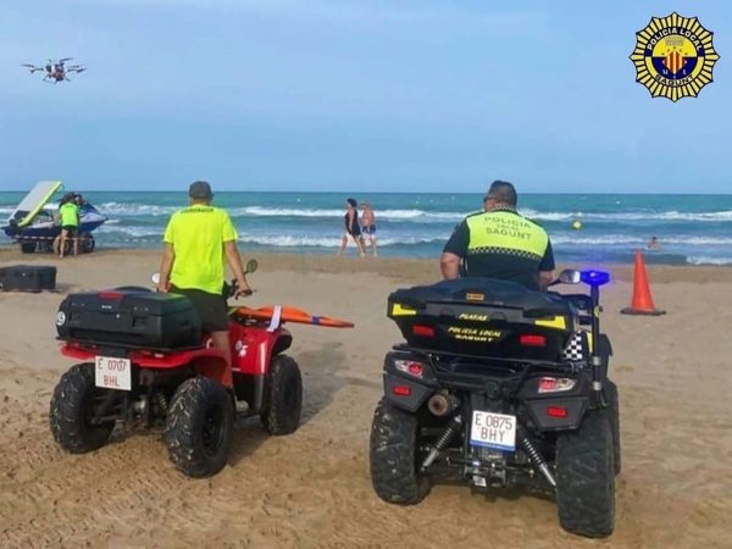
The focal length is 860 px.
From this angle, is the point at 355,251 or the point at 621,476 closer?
the point at 621,476

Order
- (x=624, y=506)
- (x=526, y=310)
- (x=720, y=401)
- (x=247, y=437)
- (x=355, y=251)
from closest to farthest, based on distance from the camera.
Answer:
(x=526, y=310)
(x=624, y=506)
(x=247, y=437)
(x=720, y=401)
(x=355, y=251)

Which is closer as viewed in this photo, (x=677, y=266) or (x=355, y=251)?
(x=677, y=266)

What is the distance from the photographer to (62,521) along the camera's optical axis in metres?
4.36

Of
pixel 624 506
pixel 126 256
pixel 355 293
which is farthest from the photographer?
pixel 126 256

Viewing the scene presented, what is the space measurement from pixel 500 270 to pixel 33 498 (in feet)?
9.24

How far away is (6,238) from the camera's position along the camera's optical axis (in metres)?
31.4

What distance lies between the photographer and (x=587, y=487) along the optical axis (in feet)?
13.4

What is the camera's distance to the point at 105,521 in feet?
14.3

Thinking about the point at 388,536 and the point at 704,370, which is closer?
the point at 388,536

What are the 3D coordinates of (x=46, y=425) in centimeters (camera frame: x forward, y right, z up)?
(613, -227, -107)

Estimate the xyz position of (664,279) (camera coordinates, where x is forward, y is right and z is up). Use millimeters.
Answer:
(17781, 6155, -113)

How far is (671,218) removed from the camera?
48.9m

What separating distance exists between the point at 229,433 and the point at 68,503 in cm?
100

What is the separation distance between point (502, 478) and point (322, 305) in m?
9.16

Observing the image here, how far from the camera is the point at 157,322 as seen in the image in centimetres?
471

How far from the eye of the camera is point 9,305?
12438mm

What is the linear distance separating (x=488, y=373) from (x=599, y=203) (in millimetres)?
68661

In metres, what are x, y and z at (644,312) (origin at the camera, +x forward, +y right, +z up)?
(12.17, 3.94, -0.54)

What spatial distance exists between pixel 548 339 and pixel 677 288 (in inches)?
494

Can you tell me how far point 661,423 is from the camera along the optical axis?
261 inches

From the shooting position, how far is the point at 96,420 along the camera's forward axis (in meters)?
5.30

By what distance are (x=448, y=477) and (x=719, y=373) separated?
4.74m
